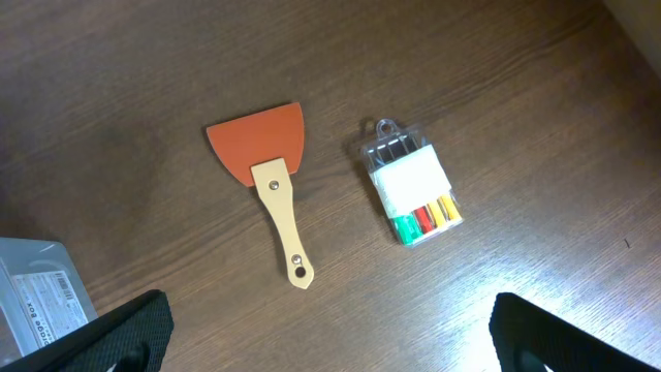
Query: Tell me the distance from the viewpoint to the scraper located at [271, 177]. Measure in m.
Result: About 0.335 metres.
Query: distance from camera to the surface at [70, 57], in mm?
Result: Roughly 361 millimetres from the viewpoint.
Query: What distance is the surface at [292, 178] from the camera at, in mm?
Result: 352 millimetres, roughly.
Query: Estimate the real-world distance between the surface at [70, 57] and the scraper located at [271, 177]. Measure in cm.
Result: Roughly 26.0 centimetres.
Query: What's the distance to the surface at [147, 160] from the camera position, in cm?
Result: Looks like 34.7 centimetres.
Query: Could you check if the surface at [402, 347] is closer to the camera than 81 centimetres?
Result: yes
